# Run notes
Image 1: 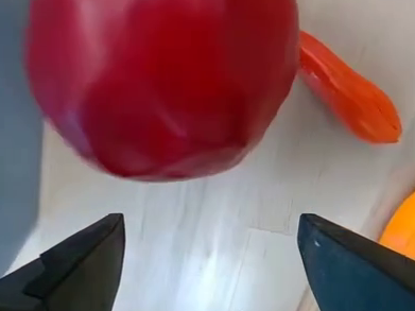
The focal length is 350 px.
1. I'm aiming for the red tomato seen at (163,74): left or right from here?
Left
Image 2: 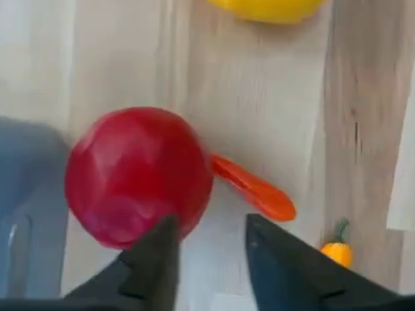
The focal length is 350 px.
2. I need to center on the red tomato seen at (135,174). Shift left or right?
Left
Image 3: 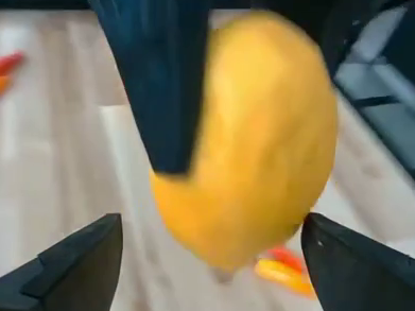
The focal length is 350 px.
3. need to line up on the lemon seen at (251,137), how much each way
0.7 cm right / 3.4 cm up
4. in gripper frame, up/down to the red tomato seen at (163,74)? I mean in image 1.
5.0 cm up
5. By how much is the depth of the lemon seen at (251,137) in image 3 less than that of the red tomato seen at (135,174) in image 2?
4.9 cm
